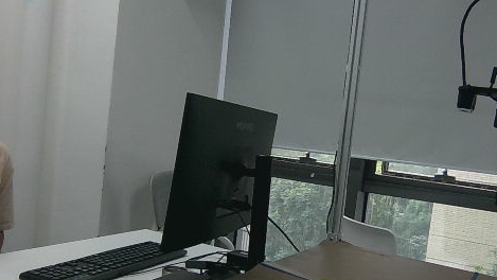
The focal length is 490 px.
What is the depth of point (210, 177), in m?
1.068
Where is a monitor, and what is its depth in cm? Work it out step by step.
Location: (223, 162)
Endpoints: (214, 237), (236, 104)
Size in the image = √((236 - 214)² + (237 - 104)²) = 135 px
Actual size ≈ 31.2 cm
Depth = focal length × actual size / size in the image = 490 × 31.2 / 135 = 113.2 cm
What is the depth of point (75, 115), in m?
2.230
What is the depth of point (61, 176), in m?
2.272
